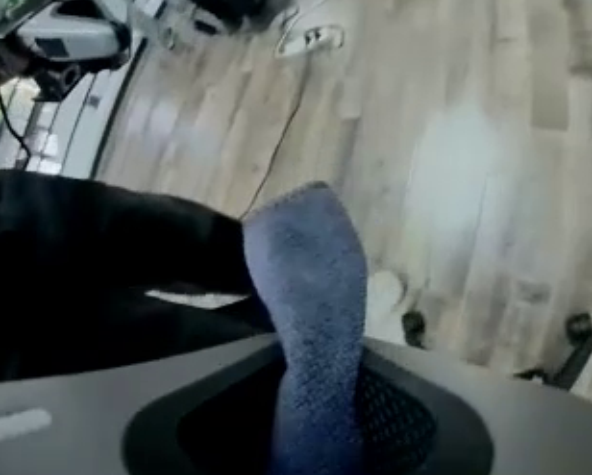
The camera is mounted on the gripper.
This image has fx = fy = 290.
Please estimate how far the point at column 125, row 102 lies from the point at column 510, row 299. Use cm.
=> 266.1 centimeters.
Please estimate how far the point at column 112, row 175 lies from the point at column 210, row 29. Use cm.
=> 124.2 centimeters.
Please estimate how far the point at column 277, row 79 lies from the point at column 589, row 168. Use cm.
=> 108.9 centimeters.
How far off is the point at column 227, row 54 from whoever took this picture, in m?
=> 1.298 meters.
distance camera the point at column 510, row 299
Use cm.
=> 57.1 centimeters.
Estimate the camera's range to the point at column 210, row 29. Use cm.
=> 134.9 centimeters.
